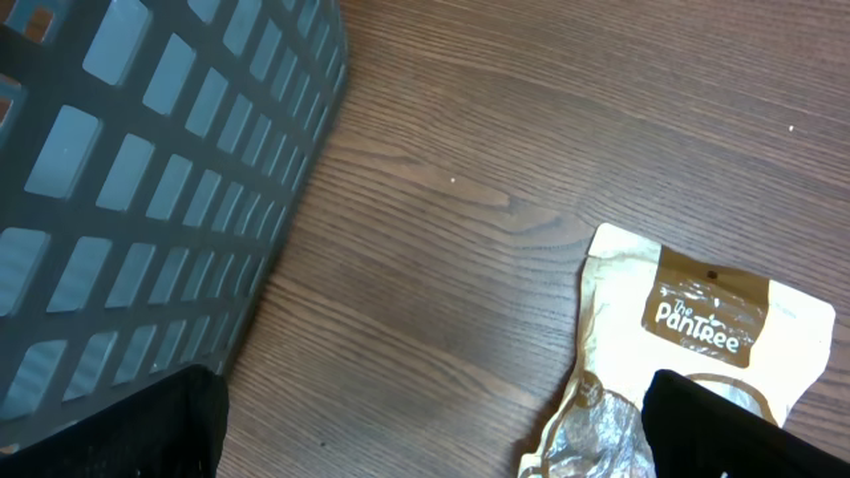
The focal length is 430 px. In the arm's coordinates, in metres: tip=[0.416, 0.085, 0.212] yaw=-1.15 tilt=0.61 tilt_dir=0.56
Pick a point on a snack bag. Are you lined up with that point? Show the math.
Snack bag: pixel (697, 319)
Spot straight below the gripper: (452, 330)
Gap right in the picture: about 0.157 m
Gap up in the picture: about 0.011 m
Picture right, in the arm's axes = (cos(yaw), sin(yaw)) = (cos(-1.15), sin(-1.15)) = (0.408, -0.913)
Picture up, in the arm's axes = (-sin(yaw), cos(yaw)) = (0.913, 0.408)
Move = gap right * picture right + gap up * picture up = 0.157 * (0.408, -0.913) + 0.011 * (0.913, 0.408) = (0.074, -0.139) m
New position = tip + move = (0.416, 0.085) + (0.074, -0.139) = (0.490, -0.054) m
Length of the move = sqrt(0.074^2 + (-0.139)^2) = 0.157 m
Lined up (within 0.02 m)? 0.157 >= 0.02, so no
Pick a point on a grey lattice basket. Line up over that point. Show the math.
Grey lattice basket: pixel (169, 94)
Spot straight below the gripper: (452, 330)
Gap right in the picture: about -0.095 m
Gap up in the picture: about 0.091 m
Picture right, in the arm's axes = (cos(yaw), sin(yaw)) = (cos(-1.15), sin(-1.15)) = (0.408, -0.913)
Picture up, in the arm's axes = (-sin(yaw), cos(yaw)) = (0.913, 0.408)
Move = gap right * picture right + gap up * picture up = -0.095 * (0.408, -0.913) + 0.091 * (0.913, 0.408) = (0.044, 0.124) m
New position = tip + move = (0.416, 0.085) + (0.044, 0.124) = (0.460, 0.209) m
Length of the move = sqrt(0.044^2 + 0.124^2) = 0.132 m
Lined up before the move (within 0.02 m)? 0.132 >= 0.02, so no
